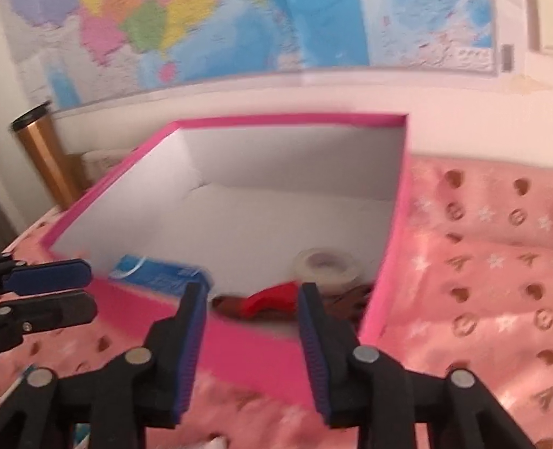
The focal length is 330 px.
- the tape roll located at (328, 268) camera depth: 29.2 centimeters
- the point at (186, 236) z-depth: 38.3 centimeters
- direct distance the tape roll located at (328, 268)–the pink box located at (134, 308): 16.7 centimeters
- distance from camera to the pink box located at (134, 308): 21.1 centimeters
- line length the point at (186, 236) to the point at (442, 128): 31.4 centimeters
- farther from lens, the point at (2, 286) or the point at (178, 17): the point at (178, 17)
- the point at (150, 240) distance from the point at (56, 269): 22.5 centimeters
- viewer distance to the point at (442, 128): 30.8 centimeters
